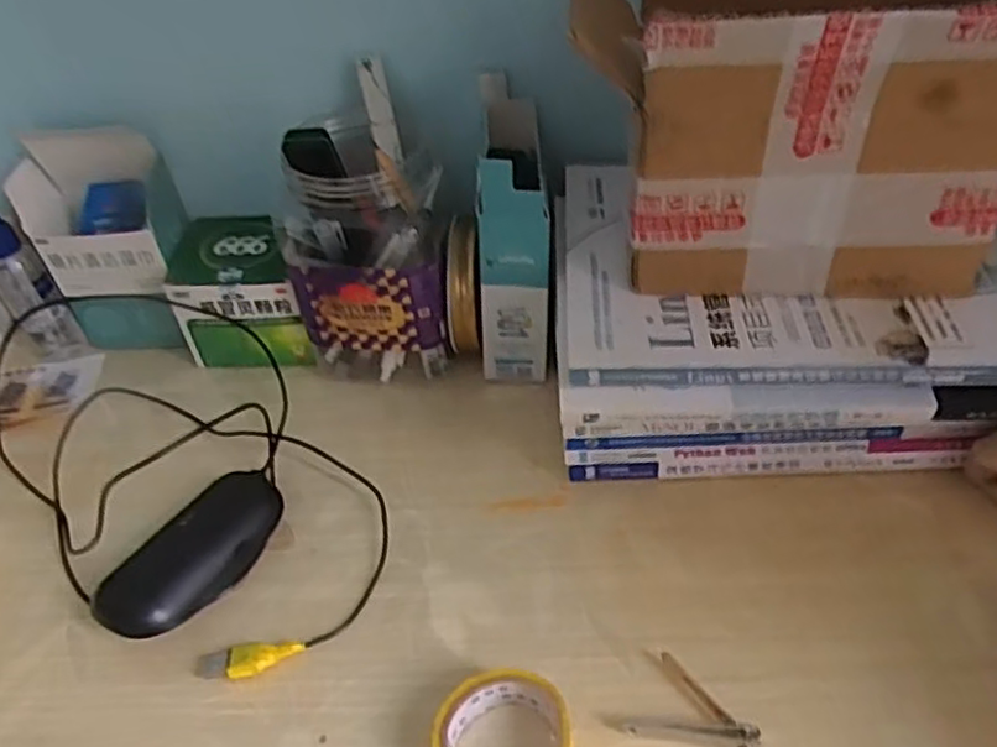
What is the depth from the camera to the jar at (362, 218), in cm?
50.4
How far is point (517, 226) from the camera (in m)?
0.493
